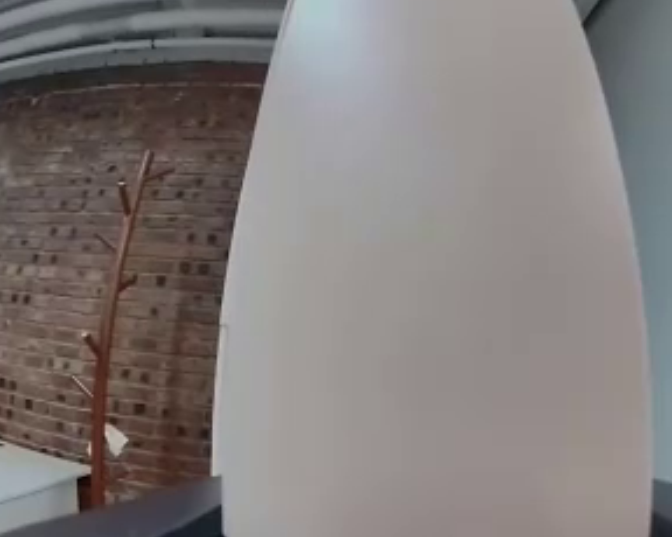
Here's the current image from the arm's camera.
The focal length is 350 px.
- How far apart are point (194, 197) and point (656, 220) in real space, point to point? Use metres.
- approx. 1.72 m
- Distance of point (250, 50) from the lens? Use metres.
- approx. 1.62 m
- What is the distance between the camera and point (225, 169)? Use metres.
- approx. 1.48 m
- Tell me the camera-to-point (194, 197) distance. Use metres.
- approx. 1.44 m
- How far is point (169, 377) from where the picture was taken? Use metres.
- approx. 1.25 m
